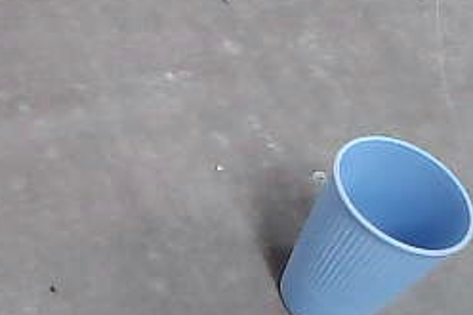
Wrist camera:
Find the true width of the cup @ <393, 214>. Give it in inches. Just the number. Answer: 2.9
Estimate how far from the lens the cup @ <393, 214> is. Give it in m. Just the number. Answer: 0.513
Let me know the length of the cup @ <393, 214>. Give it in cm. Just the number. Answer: 11.8
